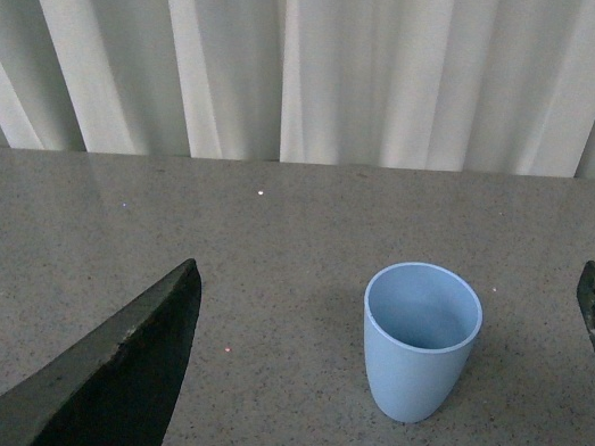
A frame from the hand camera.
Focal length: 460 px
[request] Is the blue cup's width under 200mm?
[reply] Yes.
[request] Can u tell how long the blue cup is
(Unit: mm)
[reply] It comes to about 113mm.
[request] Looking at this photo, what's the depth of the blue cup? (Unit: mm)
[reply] Its depth is about 362mm.
